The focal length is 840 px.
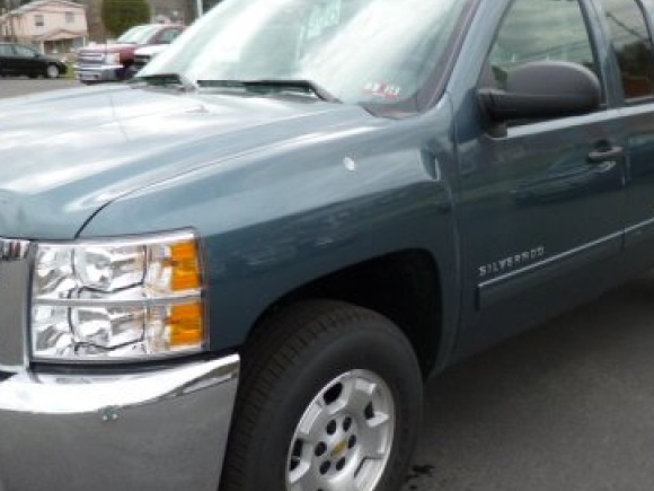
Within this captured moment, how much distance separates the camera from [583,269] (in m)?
3.49

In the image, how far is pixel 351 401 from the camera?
2546mm

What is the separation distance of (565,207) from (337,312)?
1236 millimetres

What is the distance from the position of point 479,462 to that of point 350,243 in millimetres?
1304

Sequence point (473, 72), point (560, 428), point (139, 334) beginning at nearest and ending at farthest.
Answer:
point (139, 334), point (473, 72), point (560, 428)

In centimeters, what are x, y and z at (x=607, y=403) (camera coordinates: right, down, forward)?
(124, 70, 379)

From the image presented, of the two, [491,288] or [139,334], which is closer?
[139,334]

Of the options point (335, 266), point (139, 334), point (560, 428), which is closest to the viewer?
point (139, 334)

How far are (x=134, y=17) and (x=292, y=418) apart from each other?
7925 centimetres

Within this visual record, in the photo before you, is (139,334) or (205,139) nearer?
(139,334)

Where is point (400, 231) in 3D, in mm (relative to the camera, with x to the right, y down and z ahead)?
(222, -41, 2547)

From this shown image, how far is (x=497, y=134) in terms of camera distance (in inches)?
115

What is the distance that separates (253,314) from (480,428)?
5.63 ft

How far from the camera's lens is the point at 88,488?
78.5 inches

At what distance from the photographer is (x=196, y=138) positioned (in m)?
2.42

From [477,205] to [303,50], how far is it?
97 cm

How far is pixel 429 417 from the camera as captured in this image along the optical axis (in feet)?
11.9

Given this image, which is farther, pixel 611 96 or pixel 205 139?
pixel 611 96

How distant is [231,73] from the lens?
3.39m

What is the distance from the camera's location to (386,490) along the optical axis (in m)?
2.72

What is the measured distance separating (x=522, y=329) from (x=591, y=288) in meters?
0.51

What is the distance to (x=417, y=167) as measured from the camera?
2.62m

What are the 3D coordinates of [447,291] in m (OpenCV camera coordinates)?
(0.40, 0.15, 2.80)
